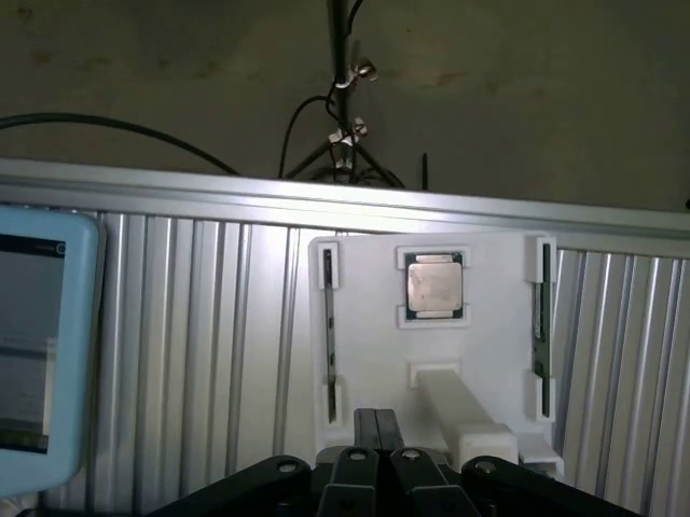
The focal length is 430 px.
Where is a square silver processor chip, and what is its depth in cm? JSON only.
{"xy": [435, 275], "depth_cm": 32.9}
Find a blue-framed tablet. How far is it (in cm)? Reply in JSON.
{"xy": [51, 253], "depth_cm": 31.4}
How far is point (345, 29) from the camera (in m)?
0.373
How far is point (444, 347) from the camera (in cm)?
34.5
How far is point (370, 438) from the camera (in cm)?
12.6
